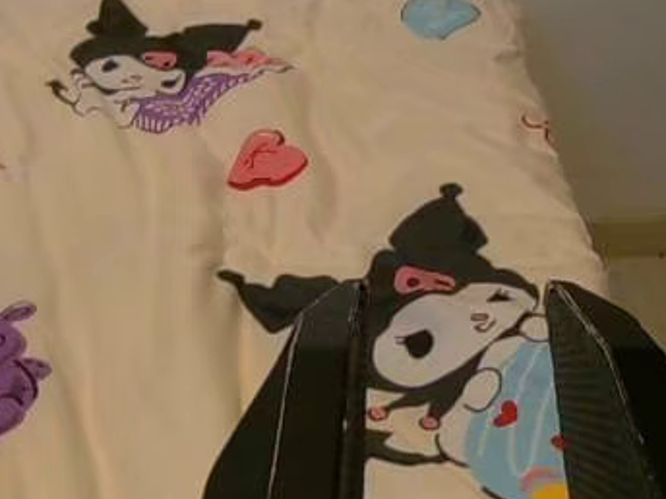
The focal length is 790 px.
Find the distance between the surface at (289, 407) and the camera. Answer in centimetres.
Depth: 8.3 centimetres.
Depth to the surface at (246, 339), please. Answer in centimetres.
Maybe 48.6 centimetres.
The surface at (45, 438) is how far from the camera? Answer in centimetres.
It's roughly 43.0 centimetres from the lens.
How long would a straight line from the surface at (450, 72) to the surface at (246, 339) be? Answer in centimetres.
The distance is about 38.0 centimetres.
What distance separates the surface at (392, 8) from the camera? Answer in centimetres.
Depth: 86.8 centimetres.
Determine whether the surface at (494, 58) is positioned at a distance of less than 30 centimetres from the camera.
no
